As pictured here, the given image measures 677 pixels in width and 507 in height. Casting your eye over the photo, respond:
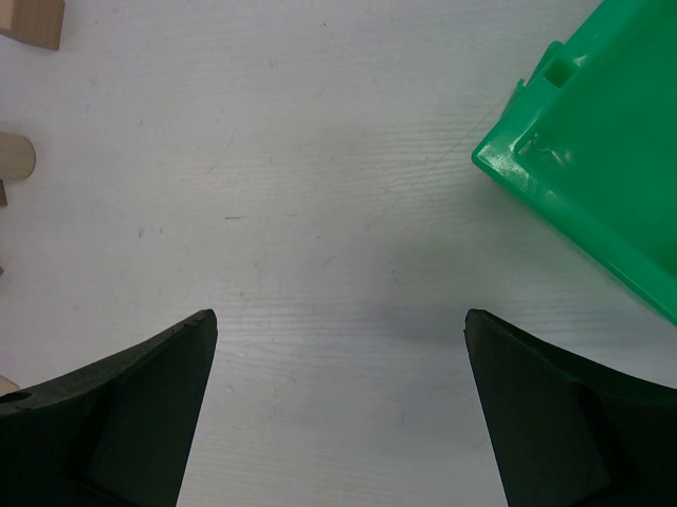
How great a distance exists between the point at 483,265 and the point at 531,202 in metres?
0.081

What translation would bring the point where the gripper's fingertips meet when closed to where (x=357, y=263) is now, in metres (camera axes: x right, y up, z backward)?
(0.007, 0.016, -0.072)

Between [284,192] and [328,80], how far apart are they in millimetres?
63

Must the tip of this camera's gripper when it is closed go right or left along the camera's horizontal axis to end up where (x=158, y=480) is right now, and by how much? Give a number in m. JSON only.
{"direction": "left", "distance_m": 0.045}

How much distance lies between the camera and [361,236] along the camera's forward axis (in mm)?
220

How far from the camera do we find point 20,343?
11.18 inches

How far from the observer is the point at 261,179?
0.756 feet

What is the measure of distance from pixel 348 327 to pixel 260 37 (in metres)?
0.165

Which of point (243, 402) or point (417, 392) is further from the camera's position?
point (243, 402)

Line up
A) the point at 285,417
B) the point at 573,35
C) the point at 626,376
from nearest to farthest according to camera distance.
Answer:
the point at 626,376
the point at 573,35
the point at 285,417

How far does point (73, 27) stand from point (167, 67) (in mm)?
72

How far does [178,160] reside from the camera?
0.242 metres

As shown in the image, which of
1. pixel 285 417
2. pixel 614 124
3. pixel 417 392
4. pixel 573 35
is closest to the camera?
pixel 573 35

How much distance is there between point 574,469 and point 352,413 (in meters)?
0.161

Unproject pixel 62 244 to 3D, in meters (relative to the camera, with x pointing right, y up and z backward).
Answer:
(-0.185, 0.010, -0.268)

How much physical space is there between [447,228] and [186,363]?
139 mm

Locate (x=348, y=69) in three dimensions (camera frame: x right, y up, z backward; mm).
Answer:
(1, 99, -214)

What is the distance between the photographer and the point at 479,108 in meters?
0.200

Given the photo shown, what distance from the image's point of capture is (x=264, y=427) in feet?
0.796

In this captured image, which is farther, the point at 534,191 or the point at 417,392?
the point at 417,392

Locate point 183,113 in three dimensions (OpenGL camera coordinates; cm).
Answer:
(-9.5, 8.5, -23.9)

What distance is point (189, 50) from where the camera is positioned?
0.771 feet

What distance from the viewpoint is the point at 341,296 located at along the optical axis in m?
0.225

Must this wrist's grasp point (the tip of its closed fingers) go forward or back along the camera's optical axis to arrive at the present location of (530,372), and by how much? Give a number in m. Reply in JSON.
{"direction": "back", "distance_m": 0.052}

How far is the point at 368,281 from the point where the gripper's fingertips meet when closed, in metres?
0.073

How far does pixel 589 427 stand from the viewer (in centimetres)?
7.4

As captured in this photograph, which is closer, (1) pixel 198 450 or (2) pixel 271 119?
(2) pixel 271 119
